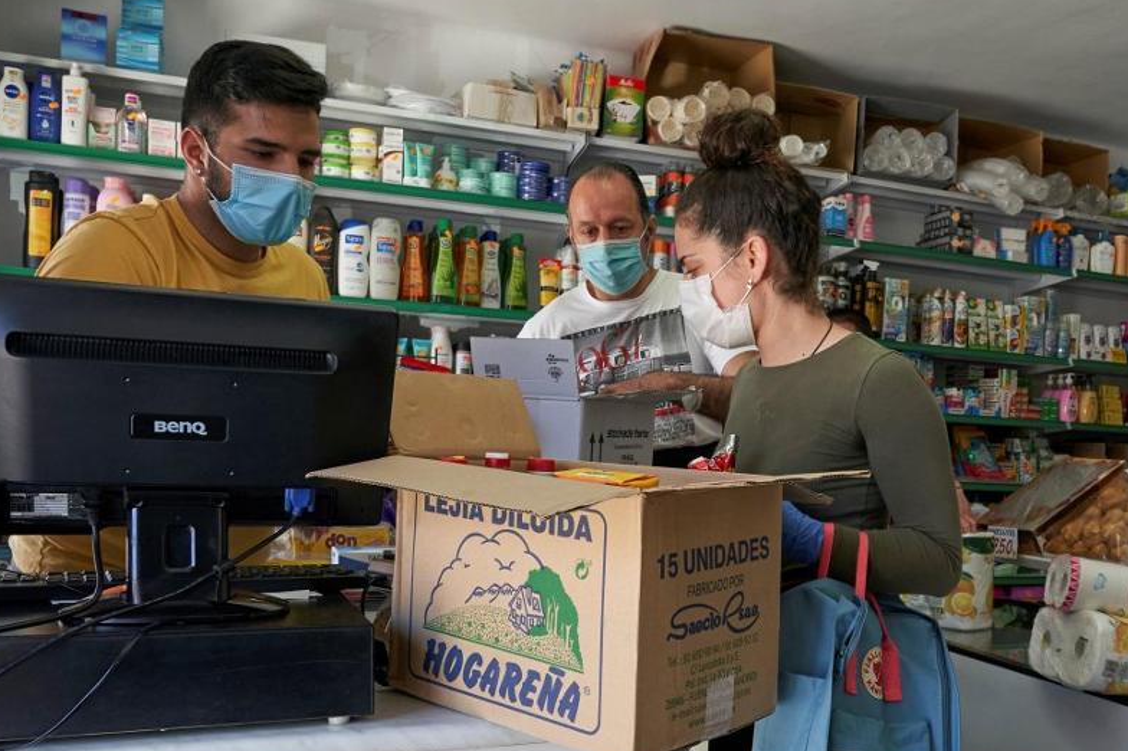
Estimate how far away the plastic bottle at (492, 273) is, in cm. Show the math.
Endpoints: (491, 228), (491, 309)
Real span: about 34.3 cm
Span in pixels = 309 - 228 = 81 px
Focal length: about 980 px
Distance = focal length * real span / span in pixels = 980 * 34.3 / 81 = 415.0 cm
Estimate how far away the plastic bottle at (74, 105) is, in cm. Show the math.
Endpoints: (76, 63), (73, 146)
Real span: about 30.2 cm
Span in pixels = sqrt((76 - 73)^2 + (146 - 63)^2) = 83 px
Distance = focal length * real span / span in pixels = 980 * 30.2 / 83 = 356.6 cm
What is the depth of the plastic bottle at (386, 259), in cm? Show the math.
Endpoints: (386, 217), (383, 300)
Real span: about 33.9 cm
Span in pixels = sqrt((386 - 383)^2 + (300 - 217)^2) = 83 px
Distance = focal length * real span / span in pixels = 980 * 33.9 / 83 = 400.3 cm
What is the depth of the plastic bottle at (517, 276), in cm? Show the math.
Endpoints: (515, 233), (515, 310)
Real span: about 32.7 cm
Span in pixels = 310 - 233 = 77 px
Distance = focal length * real span / span in pixels = 980 * 32.7 / 77 = 416.2 cm
